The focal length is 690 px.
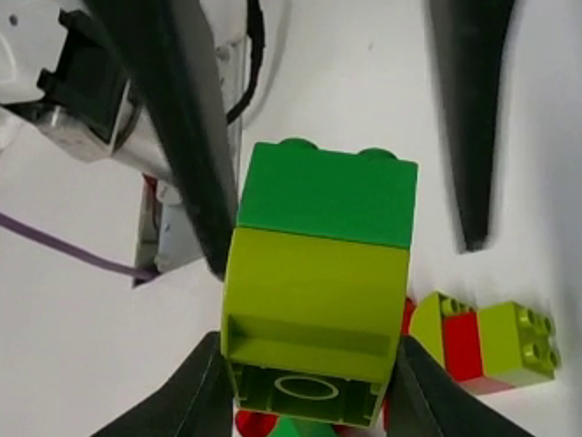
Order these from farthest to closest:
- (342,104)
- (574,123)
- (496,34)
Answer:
(342,104)
(574,123)
(496,34)

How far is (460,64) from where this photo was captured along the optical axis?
0.400 ft

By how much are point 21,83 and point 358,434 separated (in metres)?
0.305

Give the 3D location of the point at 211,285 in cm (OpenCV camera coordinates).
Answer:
(-5.9, 5.0, 51.9)

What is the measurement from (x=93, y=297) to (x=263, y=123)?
0.239 m

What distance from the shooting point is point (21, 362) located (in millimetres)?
715

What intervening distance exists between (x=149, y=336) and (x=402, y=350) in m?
0.451

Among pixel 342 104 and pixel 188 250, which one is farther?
pixel 188 250

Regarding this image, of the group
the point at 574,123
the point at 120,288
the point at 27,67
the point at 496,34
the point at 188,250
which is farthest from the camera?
the point at 120,288

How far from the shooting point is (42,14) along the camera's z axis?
0.460 m

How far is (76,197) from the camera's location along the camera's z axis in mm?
753

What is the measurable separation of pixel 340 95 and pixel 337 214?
380 mm

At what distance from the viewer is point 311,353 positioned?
12.5 cm

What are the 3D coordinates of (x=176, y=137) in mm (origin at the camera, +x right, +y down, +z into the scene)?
(-21, -15, 131)

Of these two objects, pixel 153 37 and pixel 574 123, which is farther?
pixel 574 123

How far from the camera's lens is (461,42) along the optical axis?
12.0 centimetres

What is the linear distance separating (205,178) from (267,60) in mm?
461

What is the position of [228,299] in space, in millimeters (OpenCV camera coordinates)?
(-11, 14, 121)

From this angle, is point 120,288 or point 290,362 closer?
point 290,362

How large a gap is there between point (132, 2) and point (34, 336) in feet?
2.162

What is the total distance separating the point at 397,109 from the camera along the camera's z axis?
17.58 inches

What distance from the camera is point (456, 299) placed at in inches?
14.28

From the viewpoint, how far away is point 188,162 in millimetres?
133
